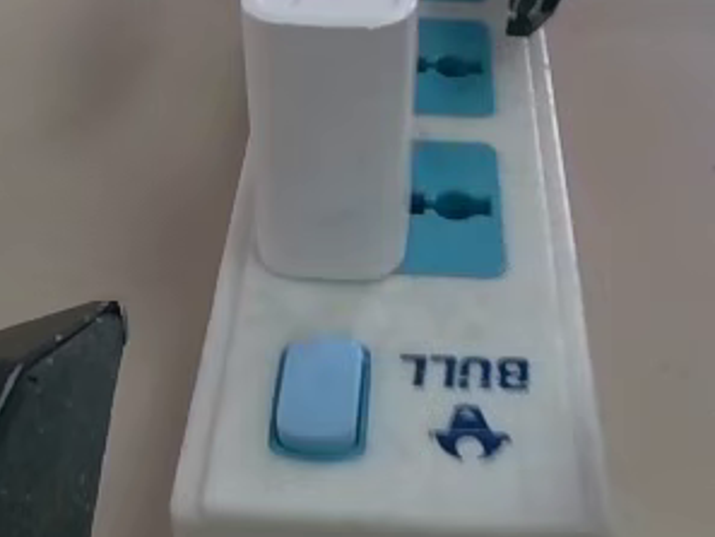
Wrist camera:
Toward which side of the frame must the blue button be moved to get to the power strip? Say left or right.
right
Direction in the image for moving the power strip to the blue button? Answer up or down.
up
